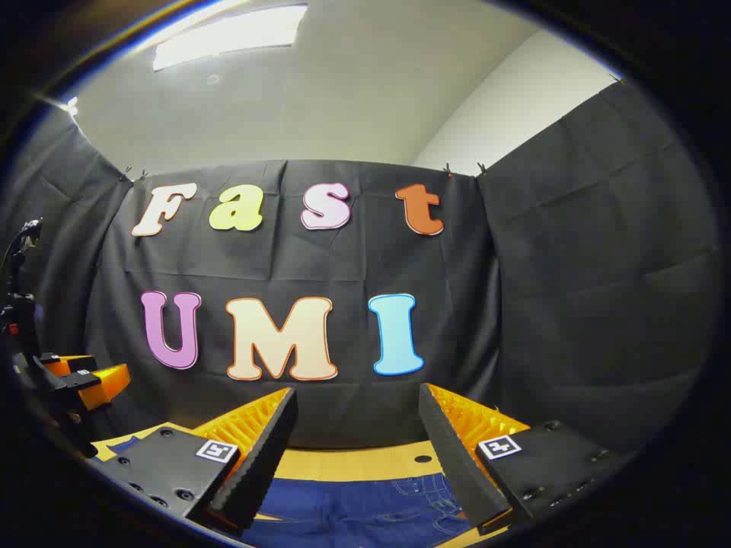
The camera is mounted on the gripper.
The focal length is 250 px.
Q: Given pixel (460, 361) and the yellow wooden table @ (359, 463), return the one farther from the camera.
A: pixel (460, 361)
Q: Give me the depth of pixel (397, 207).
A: ~90.0 centimetres
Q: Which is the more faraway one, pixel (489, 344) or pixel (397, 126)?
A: pixel (397, 126)
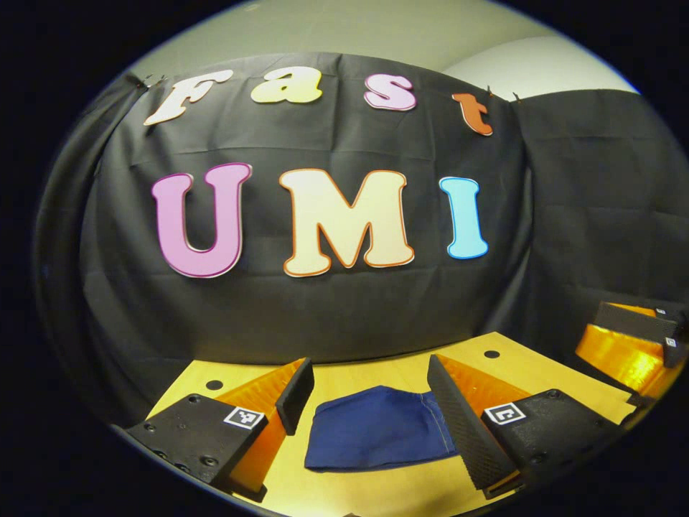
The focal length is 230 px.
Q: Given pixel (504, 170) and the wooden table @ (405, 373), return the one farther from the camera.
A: pixel (504, 170)
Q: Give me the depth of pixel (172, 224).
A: ~45.6 centimetres
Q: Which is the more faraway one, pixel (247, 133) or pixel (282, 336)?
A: pixel (282, 336)
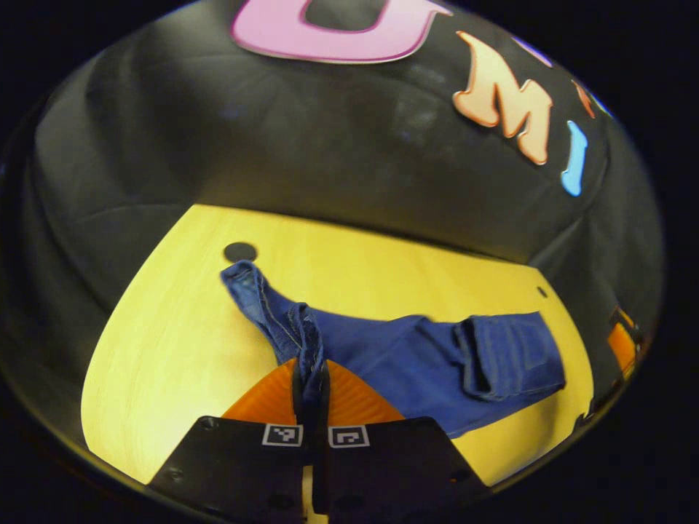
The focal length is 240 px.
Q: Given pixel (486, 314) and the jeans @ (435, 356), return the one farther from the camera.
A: pixel (486, 314)
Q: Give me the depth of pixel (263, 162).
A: ~32.0 centimetres
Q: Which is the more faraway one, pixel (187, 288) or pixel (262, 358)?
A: pixel (187, 288)
